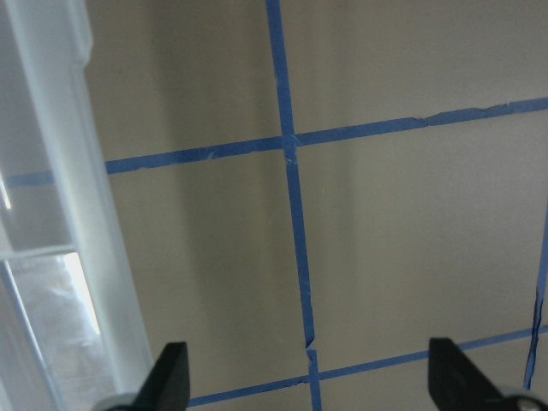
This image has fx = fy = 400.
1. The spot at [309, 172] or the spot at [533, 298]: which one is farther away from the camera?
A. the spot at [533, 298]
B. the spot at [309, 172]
A. the spot at [533, 298]
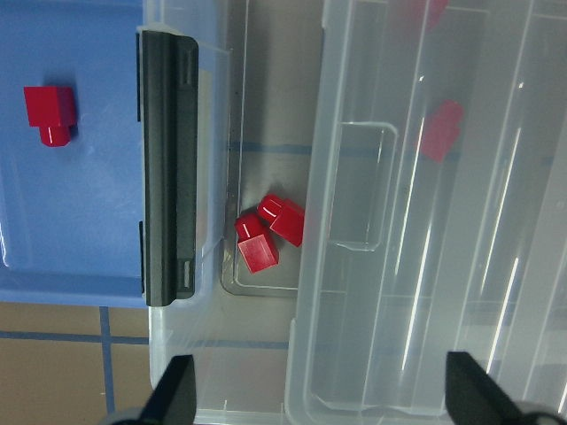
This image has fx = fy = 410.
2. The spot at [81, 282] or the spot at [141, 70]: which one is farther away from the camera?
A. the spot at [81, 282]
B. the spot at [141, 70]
A. the spot at [81, 282]
